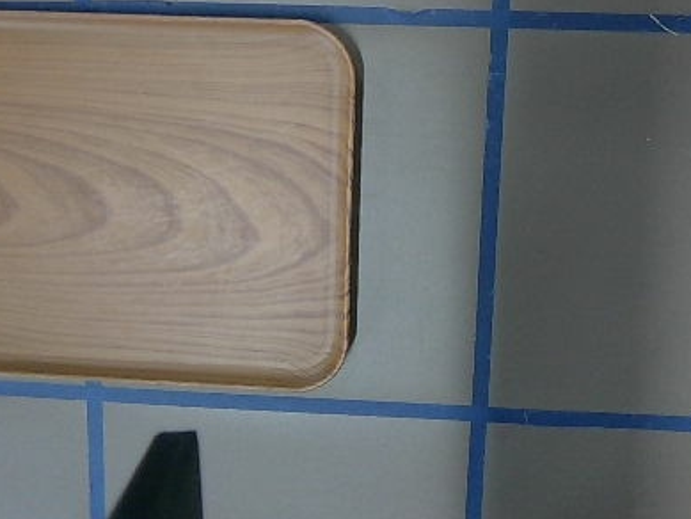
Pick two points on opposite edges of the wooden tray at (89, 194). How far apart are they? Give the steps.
Actual size ≈ 22.3 cm
Edges: (87, 375), (100, 15)
Size in the image = √((100 − 87)² + (375 − 15)²) = 360 px
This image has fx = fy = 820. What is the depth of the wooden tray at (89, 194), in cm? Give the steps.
Depth = focal length × actual size ÷ size in the image = 820 × 22.3 ÷ 360 = 50.8 cm
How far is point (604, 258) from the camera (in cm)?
48.3
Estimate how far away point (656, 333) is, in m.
0.489
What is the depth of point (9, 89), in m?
0.487
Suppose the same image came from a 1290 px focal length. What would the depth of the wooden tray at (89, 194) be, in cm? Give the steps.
Depth = focal length × actual size ÷ size in the image = 1290 × 22.3 ÷ 360 = 79.9 cm
